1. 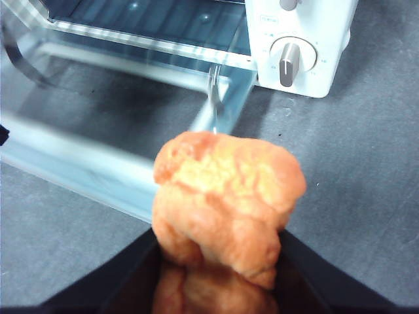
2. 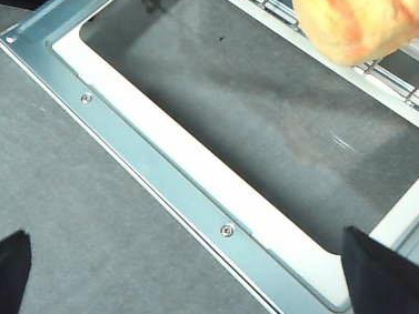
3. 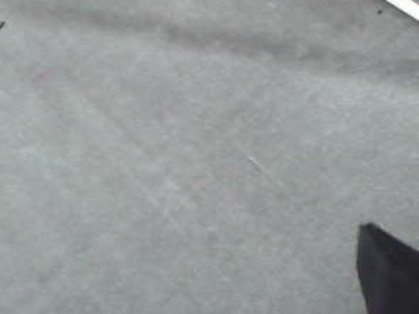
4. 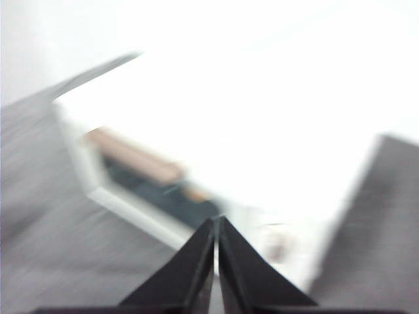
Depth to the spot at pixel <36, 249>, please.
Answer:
17.4 inches
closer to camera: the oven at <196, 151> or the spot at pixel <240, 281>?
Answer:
the spot at pixel <240, 281>
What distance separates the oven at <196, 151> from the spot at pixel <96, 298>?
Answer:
10.0 inches
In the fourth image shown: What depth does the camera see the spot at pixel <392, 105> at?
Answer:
23.7 inches
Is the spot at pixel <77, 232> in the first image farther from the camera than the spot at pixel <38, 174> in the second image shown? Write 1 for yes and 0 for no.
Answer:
0
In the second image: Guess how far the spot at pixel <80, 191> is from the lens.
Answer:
13.4 inches
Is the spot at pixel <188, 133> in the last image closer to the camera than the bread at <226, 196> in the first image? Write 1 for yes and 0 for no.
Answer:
0
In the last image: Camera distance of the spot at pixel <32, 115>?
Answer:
28.3 inches
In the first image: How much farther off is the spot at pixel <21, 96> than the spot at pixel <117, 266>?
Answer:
11.7 inches
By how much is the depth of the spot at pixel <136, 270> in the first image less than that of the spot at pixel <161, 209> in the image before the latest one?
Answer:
9.5 inches
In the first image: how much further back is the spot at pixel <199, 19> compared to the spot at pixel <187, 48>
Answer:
2.4 inches
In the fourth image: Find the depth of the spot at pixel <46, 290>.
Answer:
15.6 inches
